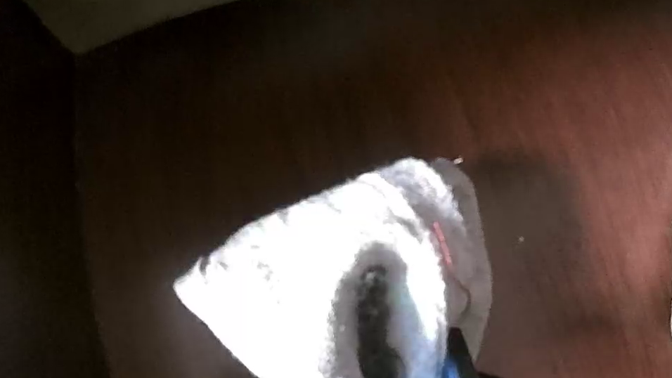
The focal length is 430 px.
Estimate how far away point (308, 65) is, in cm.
15.2
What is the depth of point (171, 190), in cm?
14.1
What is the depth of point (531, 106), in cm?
15.6
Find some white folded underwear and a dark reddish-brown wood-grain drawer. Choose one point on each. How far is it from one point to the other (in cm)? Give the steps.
White folded underwear: pixel (348, 295), depth ≈ 8.1 cm
Dark reddish-brown wood-grain drawer: pixel (601, 91), depth ≈ 15.9 cm
Difference across the image ≈ 12.4 cm
Depth difference = 15.9 - 8.1 = 7.8 cm
Straight-line distance = √(difference across the image² + depth difference²) = √(12.4² + 7.8²) = 14.6 cm
